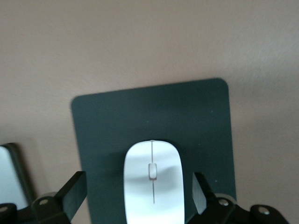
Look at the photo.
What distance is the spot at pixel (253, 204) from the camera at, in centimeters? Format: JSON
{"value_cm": 19.4}
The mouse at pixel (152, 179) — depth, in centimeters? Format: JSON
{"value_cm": 17.3}
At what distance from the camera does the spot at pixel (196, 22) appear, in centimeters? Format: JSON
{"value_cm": 17.8}
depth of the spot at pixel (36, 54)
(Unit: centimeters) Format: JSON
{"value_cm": 18.9}
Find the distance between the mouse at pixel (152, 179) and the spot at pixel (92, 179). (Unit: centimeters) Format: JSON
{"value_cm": 7.2}
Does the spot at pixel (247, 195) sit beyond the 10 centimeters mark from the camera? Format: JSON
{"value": true}
